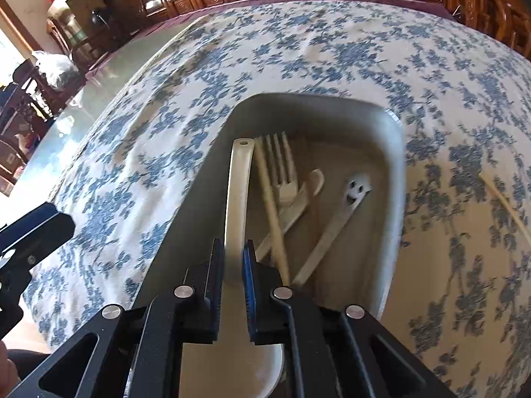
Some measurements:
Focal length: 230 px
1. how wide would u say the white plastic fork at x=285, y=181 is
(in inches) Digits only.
0.8
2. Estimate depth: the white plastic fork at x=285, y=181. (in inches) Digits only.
6.6
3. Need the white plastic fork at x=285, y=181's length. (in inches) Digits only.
2.2
